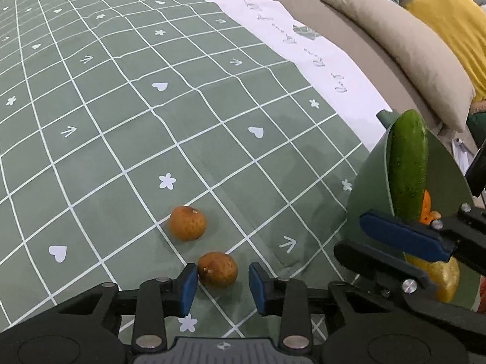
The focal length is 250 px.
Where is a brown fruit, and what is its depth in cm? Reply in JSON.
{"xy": [217, 267], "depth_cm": 15.7}
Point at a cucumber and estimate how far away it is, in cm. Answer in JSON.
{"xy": [409, 151], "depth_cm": 15.5}
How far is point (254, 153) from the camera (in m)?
0.218
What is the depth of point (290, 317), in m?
0.074
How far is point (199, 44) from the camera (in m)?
0.256
